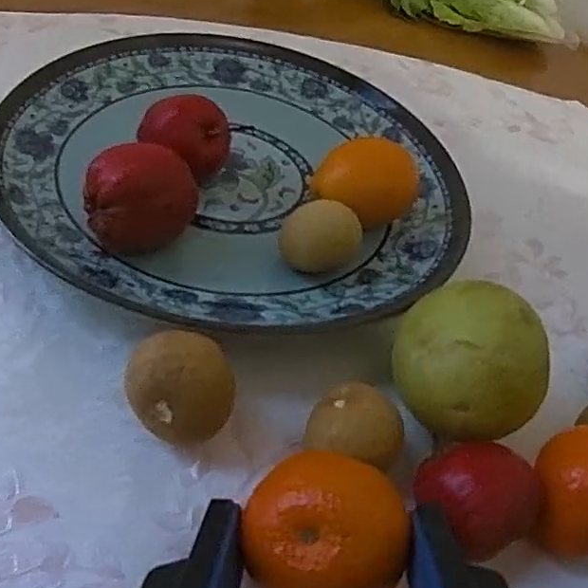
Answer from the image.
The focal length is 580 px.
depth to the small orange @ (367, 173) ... 0.182 metres.
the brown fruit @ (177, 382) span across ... 0.026 metres.
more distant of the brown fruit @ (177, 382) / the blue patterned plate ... The blue patterned plate.
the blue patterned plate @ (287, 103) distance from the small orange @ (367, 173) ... 0.083 metres.
